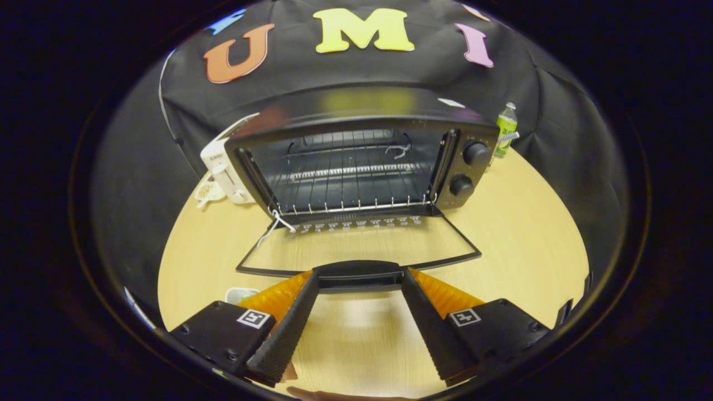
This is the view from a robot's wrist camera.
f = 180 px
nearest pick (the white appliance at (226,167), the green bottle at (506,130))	The white appliance
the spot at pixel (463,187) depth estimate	23 cm
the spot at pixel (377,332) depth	18 cm
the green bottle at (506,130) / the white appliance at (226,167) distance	67 cm
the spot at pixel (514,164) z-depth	43 cm
